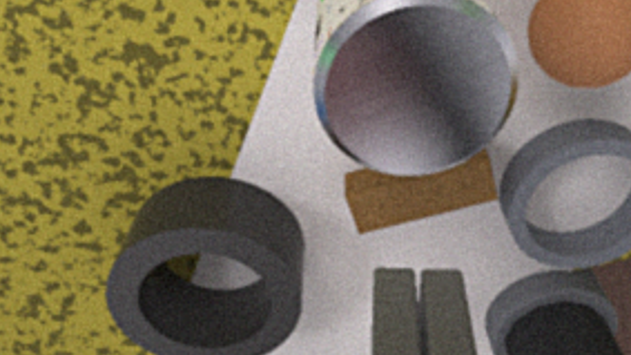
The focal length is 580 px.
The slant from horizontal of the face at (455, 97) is 0 deg.
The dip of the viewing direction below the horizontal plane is 55 deg.
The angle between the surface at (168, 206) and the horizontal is 90 deg.
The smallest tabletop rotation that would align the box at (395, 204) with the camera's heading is 70 deg.
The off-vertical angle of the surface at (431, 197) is 90 deg.
